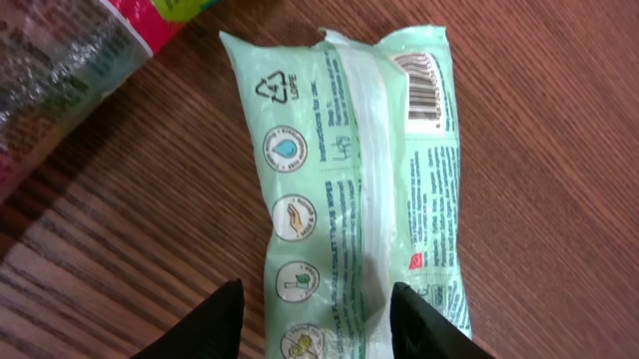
Operator: the move, not forward, that aims the claw at the packet near (x=349, y=104)?
A: right 10 millimeters and up 52 millimeters
B: right 10 millimeters and down 52 millimeters
Robot: A
Operator: Distance of the packet near (x=349, y=104) from the lens?
A: 91 millimeters
B: 189 millimeters
Robot: A
